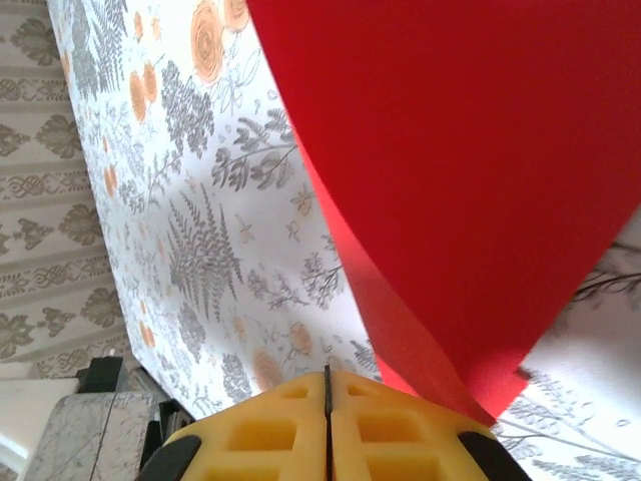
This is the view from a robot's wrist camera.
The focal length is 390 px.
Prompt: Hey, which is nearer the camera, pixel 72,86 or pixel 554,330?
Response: pixel 554,330

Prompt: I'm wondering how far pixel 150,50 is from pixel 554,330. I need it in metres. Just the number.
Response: 0.297

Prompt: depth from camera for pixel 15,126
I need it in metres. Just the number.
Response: 0.579

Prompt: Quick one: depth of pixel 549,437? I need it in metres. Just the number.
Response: 0.102

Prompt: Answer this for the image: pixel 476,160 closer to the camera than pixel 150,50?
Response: yes

